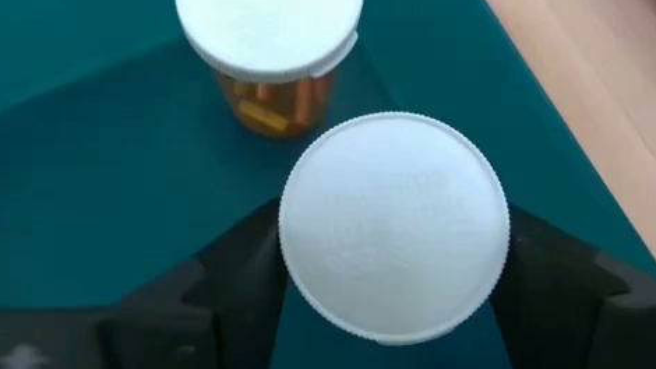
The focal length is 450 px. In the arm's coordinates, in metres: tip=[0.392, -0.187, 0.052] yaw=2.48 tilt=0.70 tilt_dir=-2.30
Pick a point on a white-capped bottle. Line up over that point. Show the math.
White-capped bottle: at (394, 228)
Going straight down, the gripper lands at: (372, 211)
Error right in the picture ≈ 0.001 m
Error up in the picture ≈ -0.007 m
Picture right, in the arm's axes = (cos(yaw), sin(yaw)) = (cos(2.48), sin(2.48)) = (-0.789, 0.614)
Picture up, in the arm's axes = (-sin(yaw), cos(yaw)) = (-0.614, -0.789)
Move = error right × picture right + error up × picture up = 0.001 × (-0.789, 0.614) + (-0.007) × (-0.614, -0.789) = (0.004, 0.006) m
Goal = tip + move = (0.392, -0.187) + (0.004, 0.006) = (0.396, -0.181) m
Distance to move = √(0.004² + 0.006²) = 0.007 m
Lined up to begin with (within 0.02 m)? 0.007 < 0.02, so yes
